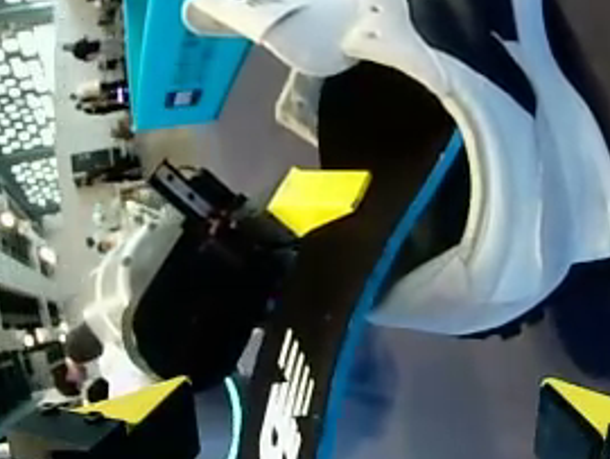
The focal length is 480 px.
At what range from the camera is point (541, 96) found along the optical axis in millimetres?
181

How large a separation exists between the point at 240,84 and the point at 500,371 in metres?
0.518

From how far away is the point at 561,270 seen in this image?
6.91 inches

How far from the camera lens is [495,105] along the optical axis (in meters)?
0.165

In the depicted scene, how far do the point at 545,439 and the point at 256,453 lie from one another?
0.110 meters

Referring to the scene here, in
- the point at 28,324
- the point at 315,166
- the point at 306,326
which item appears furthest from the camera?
the point at 28,324

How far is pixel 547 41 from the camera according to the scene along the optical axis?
0.666 ft

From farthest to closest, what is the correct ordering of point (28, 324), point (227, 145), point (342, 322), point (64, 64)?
point (28, 324) > point (64, 64) > point (227, 145) > point (342, 322)

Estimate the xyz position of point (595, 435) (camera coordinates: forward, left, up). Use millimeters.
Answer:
(70, -52, -39)

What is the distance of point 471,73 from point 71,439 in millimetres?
171

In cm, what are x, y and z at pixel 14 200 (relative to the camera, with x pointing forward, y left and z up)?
(680.9, 483.2, 43.5)

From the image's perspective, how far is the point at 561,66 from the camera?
200 millimetres

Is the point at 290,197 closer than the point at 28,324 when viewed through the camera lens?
Yes

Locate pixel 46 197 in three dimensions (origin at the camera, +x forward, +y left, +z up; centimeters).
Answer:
(701.7, 429.3, 47.9)

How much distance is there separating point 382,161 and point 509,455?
23.3 cm

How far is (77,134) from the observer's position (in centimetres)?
672.9

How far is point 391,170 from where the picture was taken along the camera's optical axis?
184 millimetres

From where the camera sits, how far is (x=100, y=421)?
8.1 cm

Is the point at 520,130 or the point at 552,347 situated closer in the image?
the point at 520,130

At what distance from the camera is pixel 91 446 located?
0.072m

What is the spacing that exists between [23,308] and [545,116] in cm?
821.9

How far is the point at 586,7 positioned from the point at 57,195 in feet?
26.390
